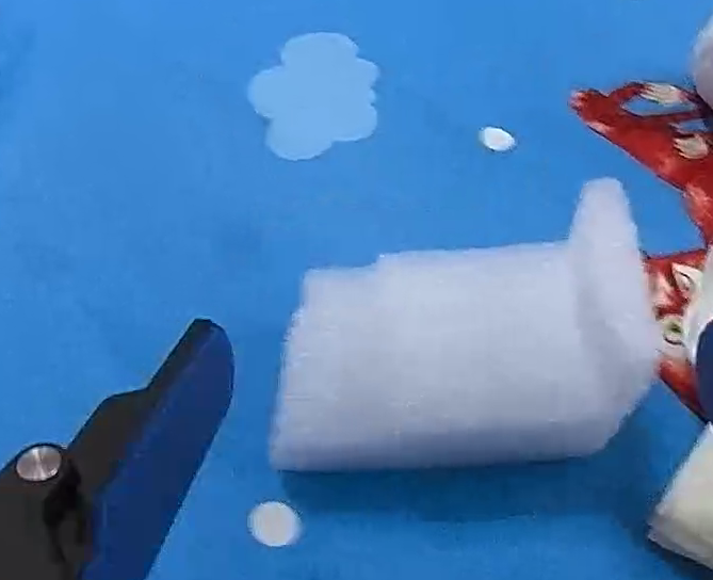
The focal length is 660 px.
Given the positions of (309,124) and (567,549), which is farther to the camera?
(309,124)

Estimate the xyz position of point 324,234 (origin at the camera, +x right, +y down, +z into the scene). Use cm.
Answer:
(-1.1, -1.9, 22.0)

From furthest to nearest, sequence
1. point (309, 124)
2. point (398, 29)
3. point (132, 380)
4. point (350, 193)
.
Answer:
point (398, 29), point (309, 124), point (350, 193), point (132, 380)

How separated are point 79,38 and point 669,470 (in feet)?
1.018

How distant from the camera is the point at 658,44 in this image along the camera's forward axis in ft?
0.928

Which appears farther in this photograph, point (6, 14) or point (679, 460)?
point (6, 14)

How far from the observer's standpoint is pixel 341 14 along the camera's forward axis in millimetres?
297

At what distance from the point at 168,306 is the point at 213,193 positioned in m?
0.049

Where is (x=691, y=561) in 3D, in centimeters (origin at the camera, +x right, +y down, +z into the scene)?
(8.5, 7.8, 15.1)

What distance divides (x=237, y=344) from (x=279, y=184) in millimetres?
66

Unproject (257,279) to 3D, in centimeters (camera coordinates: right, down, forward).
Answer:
(-3.2, -0.3, 21.0)

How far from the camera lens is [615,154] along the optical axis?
0.239 meters

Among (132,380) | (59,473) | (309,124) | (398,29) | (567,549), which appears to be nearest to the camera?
(59,473)

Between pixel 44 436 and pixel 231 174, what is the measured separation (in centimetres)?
11.6

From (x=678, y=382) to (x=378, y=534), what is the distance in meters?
0.099

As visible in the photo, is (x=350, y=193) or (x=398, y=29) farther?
(x=398, y=29)

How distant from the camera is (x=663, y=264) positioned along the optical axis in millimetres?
208

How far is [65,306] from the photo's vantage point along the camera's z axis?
20.4cm

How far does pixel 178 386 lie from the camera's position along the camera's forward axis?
0.095m

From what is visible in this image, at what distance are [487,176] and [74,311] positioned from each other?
0.501ft

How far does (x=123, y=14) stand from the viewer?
30.2cm

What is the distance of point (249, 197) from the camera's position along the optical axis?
23.0 cm

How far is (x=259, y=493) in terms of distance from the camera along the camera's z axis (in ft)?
0.559
